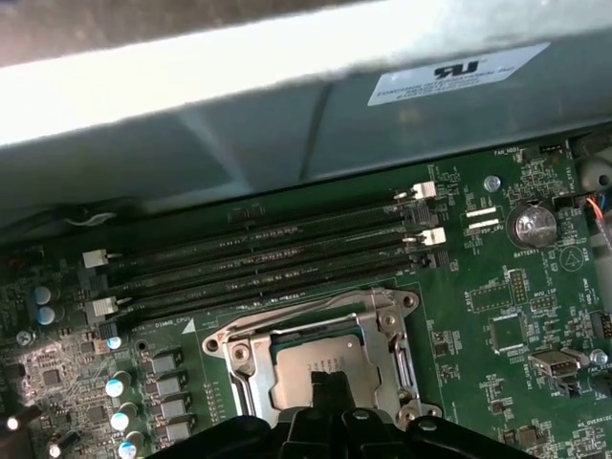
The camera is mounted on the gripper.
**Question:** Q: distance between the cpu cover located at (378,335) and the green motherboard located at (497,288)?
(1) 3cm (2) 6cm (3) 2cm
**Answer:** (2) 6cm

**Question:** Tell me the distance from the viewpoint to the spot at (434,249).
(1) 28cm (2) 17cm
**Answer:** (2) 17cm

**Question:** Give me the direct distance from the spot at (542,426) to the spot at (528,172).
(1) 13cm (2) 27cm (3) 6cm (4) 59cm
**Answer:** (1) 13cm

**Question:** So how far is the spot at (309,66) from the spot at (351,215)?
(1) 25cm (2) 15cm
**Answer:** (2) 15cm

